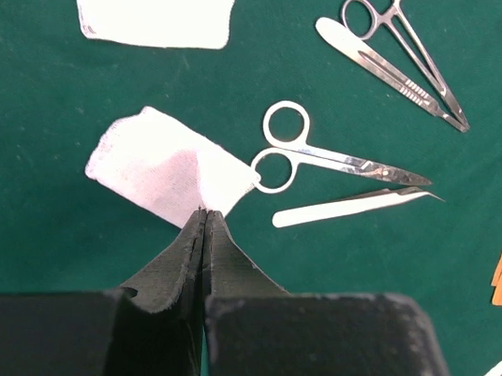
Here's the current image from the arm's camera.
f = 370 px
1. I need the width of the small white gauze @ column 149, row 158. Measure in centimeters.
4.7cm
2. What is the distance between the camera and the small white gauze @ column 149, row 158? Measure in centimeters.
18.5cm
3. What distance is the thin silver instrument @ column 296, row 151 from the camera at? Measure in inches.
8.3in
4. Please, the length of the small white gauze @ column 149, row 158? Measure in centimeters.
7.8cm
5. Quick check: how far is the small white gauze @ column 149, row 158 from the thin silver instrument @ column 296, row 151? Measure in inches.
3.3in
